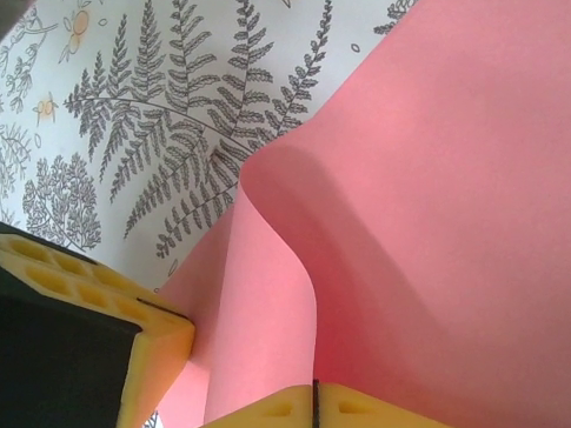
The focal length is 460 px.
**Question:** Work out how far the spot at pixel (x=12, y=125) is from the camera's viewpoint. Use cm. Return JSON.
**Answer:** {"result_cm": 25.5}

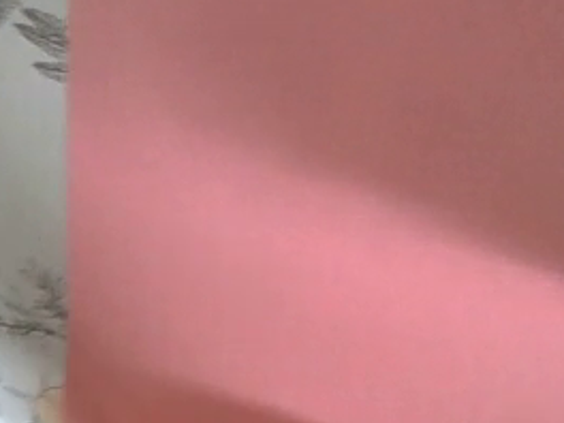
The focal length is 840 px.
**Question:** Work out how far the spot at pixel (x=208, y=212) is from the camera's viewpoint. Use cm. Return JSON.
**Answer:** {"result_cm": 14.2}

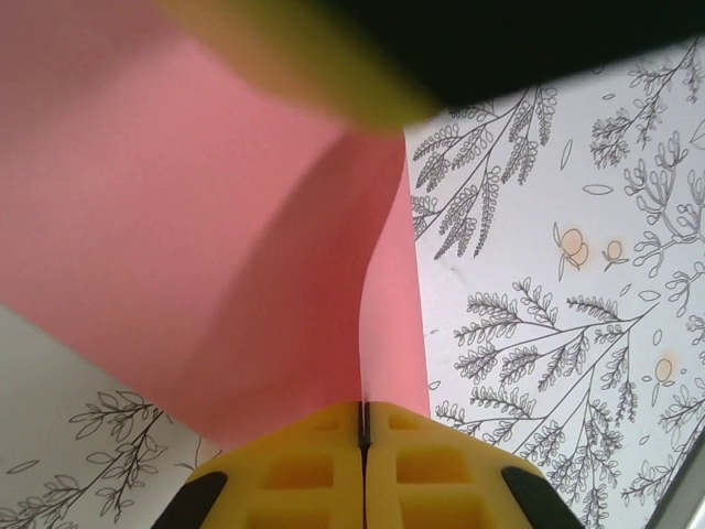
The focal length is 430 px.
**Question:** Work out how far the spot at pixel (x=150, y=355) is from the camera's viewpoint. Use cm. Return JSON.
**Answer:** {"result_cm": 10.2}

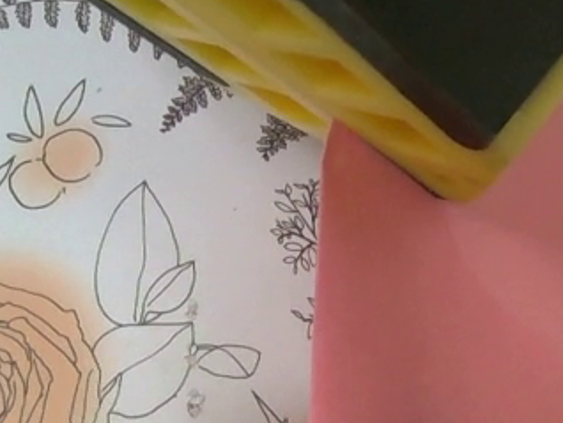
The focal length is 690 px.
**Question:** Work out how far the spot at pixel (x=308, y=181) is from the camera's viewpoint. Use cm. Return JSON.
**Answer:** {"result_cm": 13.1}

